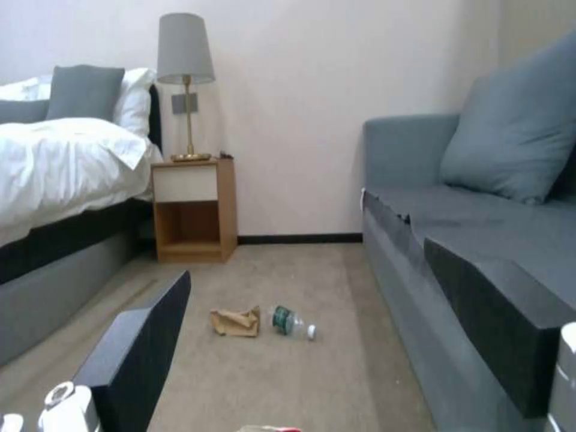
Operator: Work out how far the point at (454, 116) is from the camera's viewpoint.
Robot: approx. 1.54 metres
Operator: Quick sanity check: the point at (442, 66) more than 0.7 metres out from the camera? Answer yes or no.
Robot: yes
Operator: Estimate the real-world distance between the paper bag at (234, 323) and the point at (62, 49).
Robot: approx. 1.88 metres
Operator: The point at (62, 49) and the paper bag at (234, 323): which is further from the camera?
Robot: the point at (62, 49)
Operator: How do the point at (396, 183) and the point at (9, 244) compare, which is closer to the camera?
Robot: the point at (9, 244)
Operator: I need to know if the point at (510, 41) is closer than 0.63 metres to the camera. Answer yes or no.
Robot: no
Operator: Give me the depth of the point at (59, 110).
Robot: approx. 1.54 metres
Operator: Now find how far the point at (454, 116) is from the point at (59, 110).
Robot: approx. 2.07 metres
